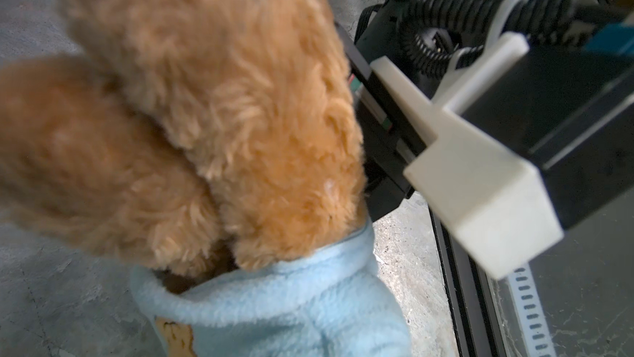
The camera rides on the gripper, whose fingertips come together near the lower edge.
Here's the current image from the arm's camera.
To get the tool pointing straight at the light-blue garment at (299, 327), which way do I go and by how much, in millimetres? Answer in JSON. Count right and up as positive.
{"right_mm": -13, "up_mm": 23}
